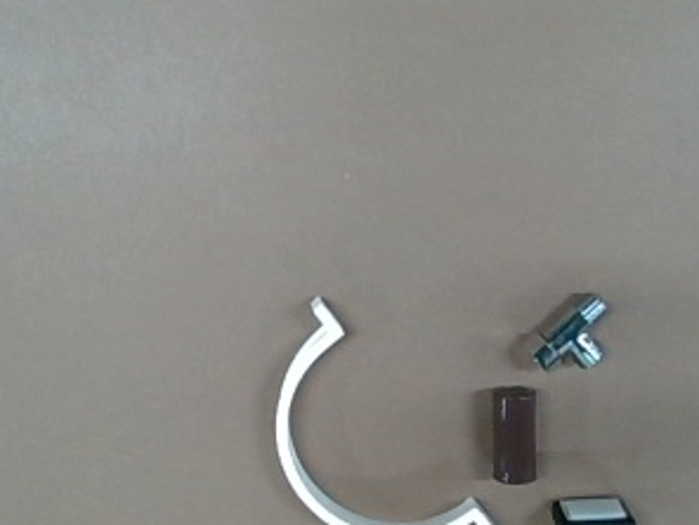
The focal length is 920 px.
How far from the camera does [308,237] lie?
1.992 feet

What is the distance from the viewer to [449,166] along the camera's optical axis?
604 mm

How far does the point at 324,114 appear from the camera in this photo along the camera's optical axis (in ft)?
1.966

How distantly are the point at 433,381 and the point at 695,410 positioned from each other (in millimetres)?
183

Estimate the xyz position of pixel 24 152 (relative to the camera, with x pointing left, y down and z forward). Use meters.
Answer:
(0.210, -0.071, 0.600)

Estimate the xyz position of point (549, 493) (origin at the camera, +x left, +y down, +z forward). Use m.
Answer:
(-0.139, 0.160, 0.627)

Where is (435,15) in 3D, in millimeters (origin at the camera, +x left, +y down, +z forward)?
(-56, -158, 594)

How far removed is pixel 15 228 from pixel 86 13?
0.478 feet

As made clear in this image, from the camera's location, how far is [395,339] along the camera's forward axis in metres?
0.615

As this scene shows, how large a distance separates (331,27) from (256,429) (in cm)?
27.0

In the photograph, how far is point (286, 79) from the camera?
596 mm

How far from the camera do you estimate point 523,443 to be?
0.599m

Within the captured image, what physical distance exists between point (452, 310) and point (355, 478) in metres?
0.133

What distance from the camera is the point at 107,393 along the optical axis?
2.023 ft

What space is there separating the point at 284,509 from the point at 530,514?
0.171 meters

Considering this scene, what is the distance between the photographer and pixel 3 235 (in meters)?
0.605

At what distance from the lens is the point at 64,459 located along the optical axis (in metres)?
0.621

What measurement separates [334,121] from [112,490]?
29.1cm
